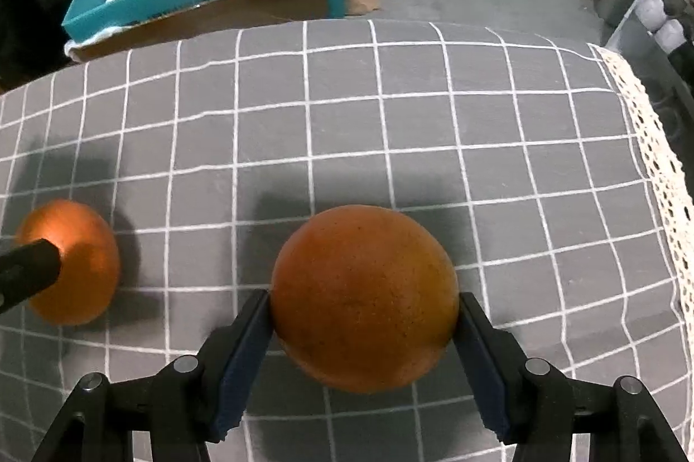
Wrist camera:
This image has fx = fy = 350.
1. open gripper how much for the large round orange @ 365,295? Tell me briefly.
Best guess: 2.3 inches.
2. Can you tell how far the grey cloth @ 207,146 is from the camera? Tell me briefly.
Its depth is about 6.9 inches.
